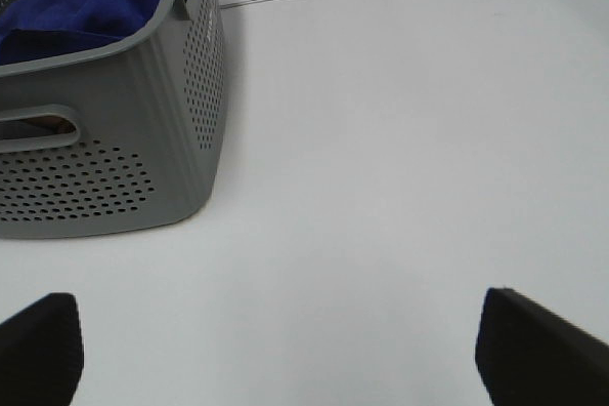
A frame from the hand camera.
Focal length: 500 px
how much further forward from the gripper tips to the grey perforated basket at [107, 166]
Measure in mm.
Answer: 265 mm
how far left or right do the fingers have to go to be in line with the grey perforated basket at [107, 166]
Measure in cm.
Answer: left 12.6 cm
